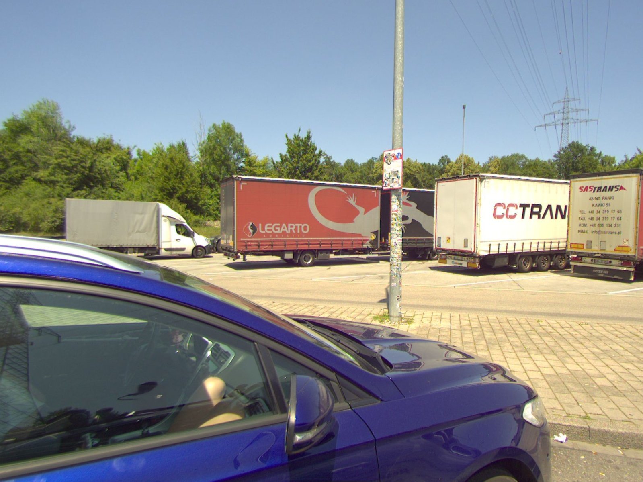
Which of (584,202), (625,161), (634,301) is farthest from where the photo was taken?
(625,161)

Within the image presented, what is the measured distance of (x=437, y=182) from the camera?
17.3 m

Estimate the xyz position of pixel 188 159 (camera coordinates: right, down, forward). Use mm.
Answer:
(-14861, -8806, 45539)

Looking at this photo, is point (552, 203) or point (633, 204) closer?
point (633, 204)

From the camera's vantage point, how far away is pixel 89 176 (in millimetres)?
38053

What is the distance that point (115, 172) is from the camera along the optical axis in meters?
41.9

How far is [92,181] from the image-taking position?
3792cm

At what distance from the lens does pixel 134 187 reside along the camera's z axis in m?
39.9

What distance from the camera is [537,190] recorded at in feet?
56.4

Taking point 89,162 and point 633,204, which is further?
point 89,162

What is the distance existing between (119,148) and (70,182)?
9.31 metres

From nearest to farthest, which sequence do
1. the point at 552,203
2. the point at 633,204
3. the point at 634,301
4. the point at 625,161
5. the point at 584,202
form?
1. the point at 634,301
2. the point at 633,204
3. the point at 584,202
4. the point at 552,203
5. the point at 625,161

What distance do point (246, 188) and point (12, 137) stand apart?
137 feet

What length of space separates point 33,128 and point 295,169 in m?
26.0

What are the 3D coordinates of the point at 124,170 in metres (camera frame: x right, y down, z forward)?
(-23.38, -8.01, 48.63)

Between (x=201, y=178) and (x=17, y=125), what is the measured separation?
2006cm

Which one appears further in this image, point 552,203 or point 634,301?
point 552,203

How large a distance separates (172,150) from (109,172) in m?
7.89

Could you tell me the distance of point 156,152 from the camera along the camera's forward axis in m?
43.1

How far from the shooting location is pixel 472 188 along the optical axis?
50.0 ft

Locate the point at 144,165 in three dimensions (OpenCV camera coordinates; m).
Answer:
(-18.25, -7.50, 42.20)

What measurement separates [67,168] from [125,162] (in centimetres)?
820

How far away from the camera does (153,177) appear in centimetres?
3790
